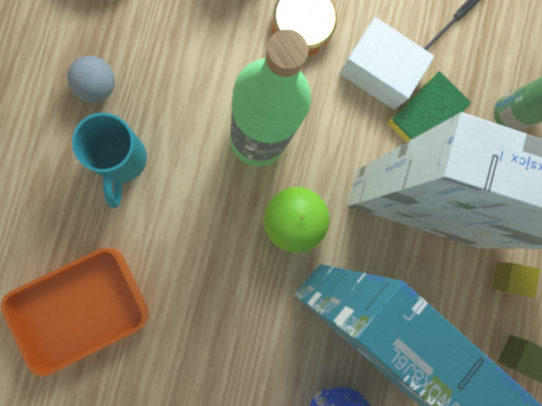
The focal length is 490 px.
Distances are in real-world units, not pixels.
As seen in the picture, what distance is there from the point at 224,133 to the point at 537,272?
45.0 centimetres

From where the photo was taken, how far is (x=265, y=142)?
502 millimetres

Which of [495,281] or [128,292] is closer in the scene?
[128,292]

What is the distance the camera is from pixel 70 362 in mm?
581

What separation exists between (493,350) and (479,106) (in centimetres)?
33.8

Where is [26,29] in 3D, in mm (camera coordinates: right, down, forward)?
(-319, -226, 636)

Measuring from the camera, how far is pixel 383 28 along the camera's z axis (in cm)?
62.7

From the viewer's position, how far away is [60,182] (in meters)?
0.62

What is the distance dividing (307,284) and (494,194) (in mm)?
294

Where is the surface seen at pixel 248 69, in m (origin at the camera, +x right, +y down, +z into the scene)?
(-0.021, -0.123, 0.451)

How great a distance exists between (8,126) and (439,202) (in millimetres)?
530

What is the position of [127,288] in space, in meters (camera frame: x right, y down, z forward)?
(-0.182, 0.109, 0.618)

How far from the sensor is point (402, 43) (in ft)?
2.06

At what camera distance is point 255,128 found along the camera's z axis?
0.46m

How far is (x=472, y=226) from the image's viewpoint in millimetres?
531

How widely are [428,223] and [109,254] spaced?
0.40 metres

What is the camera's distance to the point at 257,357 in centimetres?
63.0

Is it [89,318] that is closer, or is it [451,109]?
[89,318]

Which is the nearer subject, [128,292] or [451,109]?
[128,292]

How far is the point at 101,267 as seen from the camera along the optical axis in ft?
2.02

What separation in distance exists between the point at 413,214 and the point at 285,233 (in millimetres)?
150
